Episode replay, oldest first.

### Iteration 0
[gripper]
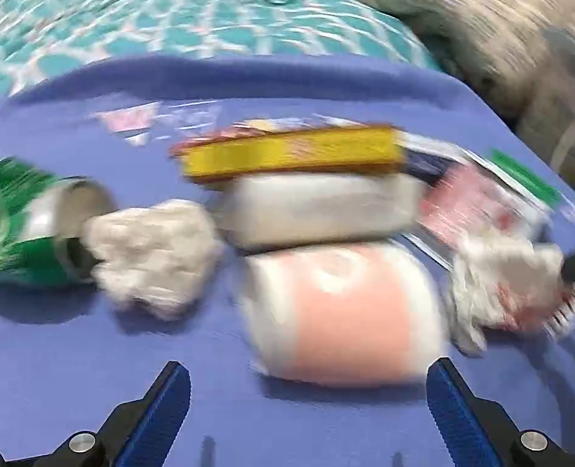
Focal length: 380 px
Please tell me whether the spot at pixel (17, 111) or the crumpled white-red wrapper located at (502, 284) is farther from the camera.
The spot at pixel (17, 111).
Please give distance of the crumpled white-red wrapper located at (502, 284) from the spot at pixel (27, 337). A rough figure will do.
Roughly 27 cm.

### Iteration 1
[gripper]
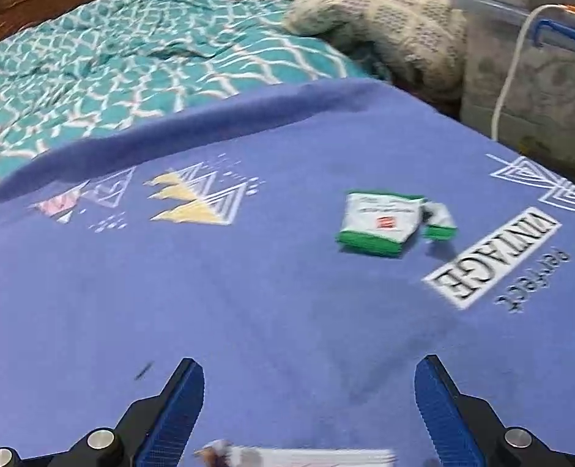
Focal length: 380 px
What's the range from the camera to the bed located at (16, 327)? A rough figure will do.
Roughly 22 cm.
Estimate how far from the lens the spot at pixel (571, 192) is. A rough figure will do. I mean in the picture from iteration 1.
Roughly 32 cm.
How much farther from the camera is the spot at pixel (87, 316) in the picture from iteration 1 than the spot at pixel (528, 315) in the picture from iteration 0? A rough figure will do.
4 cm.
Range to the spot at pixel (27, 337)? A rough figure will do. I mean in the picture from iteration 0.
Roughly 16 cm.
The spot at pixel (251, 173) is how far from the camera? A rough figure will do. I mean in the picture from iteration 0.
Roughly 19 cm.
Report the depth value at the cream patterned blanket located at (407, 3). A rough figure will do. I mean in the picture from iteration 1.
Roughly 61 cm.
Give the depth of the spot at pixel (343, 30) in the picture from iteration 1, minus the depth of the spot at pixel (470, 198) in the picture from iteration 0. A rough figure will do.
49 cm.
